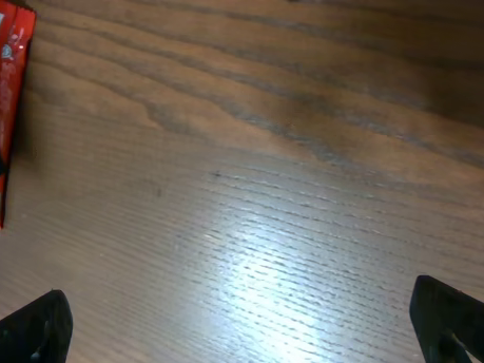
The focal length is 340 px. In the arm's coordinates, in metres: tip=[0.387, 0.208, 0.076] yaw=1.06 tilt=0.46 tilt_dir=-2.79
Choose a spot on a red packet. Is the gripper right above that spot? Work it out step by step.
Red packet: pixel (8, 20)
Where the gripper would land: (291, 236)
Offset right in the picture ≈ -0.172 m
Offset up in the picture ≈ 0.119 m
Picture right, in the arm's axes = (cos(yaw), sin(yaw)) = (cos(1.06), sin(1.06)) = (0.489, 0.872)
Picture up, in the arm's axes = (-sin(yaw), cos(yaw)) = (-0.872, 0.489)
Move = offset right * picture right + offset up * picture up = -0.172 * (0.489, 0.872) + 0.119 * (-0.872, 0.489) = (-0.188, -0.092) m
Target = tip + move = (0.387, 0.208) + (-0.188, -0.092) = (0.199, 0.116) m
Length of the move = sqrt((-0.188)^2 + (-0.092)^2) = 0.209 m
Lined up (within 0.02 m)? 0.209 >= 0.02, so no
